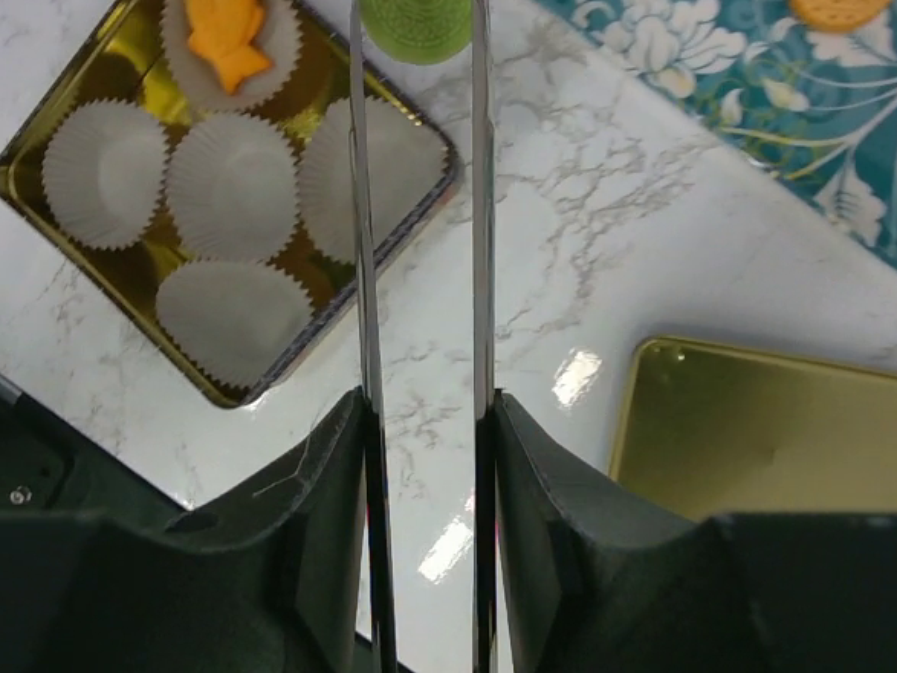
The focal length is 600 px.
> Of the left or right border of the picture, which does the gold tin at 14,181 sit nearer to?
Left.
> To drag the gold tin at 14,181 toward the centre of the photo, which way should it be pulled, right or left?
Right.
